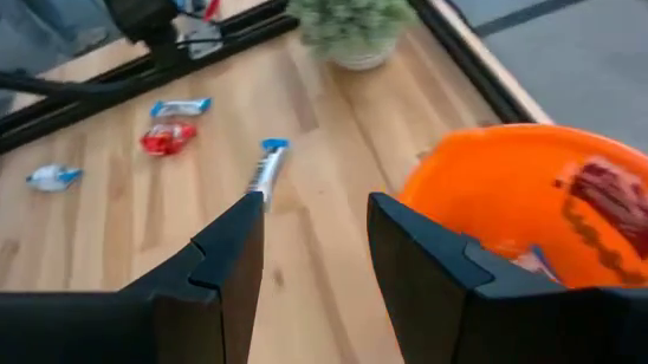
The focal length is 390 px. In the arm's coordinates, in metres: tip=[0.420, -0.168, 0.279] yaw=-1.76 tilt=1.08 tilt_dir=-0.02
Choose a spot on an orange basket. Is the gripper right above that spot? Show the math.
Orange basket: pixel (544, 187)
Where the gripper would land: below the picture
Gap right in the picture ≈ 0.129 m
Gap up in the picture ≈ 0.105 m
Picture right, in the arm's axes = (cos(yaw), sin(yaw)) = (cos(-1.76), sin(-1.76)) = (-0.188, -0.982)
Picture up, in the arm's axes = (-sin(yaw), cos(yaw)) = (0.982, -0.188)
Move = gap right × picture right + gap up × picture up = 0.129 × (-0.188, -0.982) + 0.105 × (0.982, -0.188) = (0.079, -0.146) m
Goal = tip + move = (0.420, -0.168) + (0.079, -0.146) = (0.499, -0.314) m
Distance to move = √(0.079² + (-0.146)²) = 0.166 m
Lined up (within 0.02 m)? 0.166 ≥ 0.02, so no
